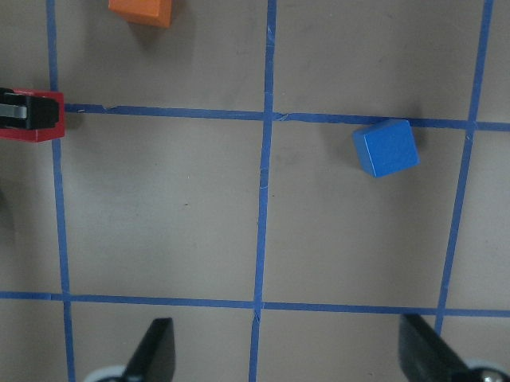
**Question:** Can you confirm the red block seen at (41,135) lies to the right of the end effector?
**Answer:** No.

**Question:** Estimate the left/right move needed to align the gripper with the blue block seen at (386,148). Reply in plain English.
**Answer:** I'd say 12.3 cm right.

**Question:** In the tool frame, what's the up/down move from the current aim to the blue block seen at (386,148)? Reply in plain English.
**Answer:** Looks like 7.7 cm up.

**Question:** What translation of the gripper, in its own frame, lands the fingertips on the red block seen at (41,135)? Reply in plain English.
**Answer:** It's 22.2 cm left, 8.9 cm up and 21.1 cm forward in the gripper's frame.

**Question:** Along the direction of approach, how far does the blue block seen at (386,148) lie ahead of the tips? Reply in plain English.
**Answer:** It's 23.6 cm.

